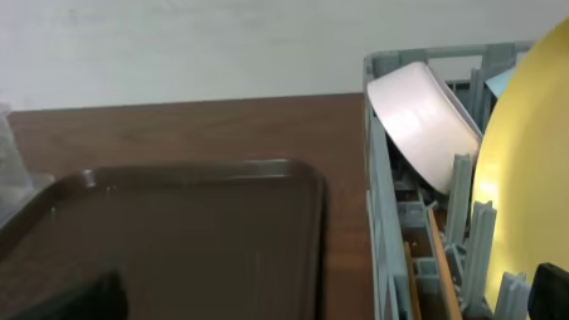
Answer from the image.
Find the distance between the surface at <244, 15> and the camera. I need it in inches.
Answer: Approximately 21.9 inches.
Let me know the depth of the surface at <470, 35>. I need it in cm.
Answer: Approximately 51.6 centimetres.
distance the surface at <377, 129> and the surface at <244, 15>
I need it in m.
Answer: Approximately 0.339 metres.
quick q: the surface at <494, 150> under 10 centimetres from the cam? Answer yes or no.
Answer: No.
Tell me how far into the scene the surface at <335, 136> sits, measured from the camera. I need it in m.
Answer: Approximately 0.494 metres.
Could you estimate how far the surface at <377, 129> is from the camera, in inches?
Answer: Approximately 11.4 inches.
